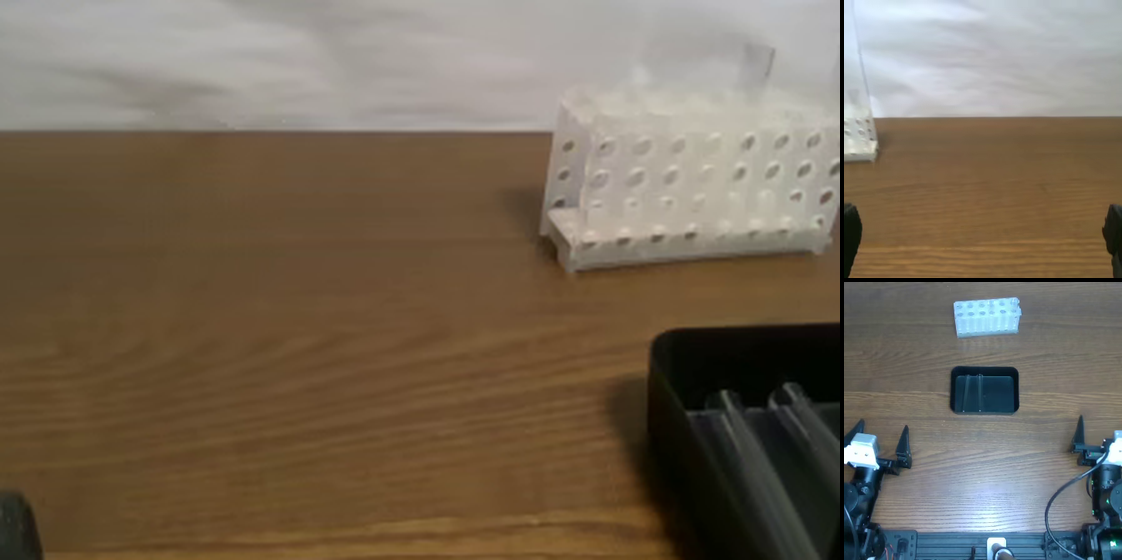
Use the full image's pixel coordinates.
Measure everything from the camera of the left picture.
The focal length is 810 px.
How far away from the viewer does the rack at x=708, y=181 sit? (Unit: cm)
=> The rack at x=708, y=181 sits about 47.1 centimetres away.
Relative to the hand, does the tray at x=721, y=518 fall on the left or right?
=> Right, judging by the image.
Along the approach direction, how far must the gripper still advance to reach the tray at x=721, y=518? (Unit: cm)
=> Approximately 15.0 centimetres.
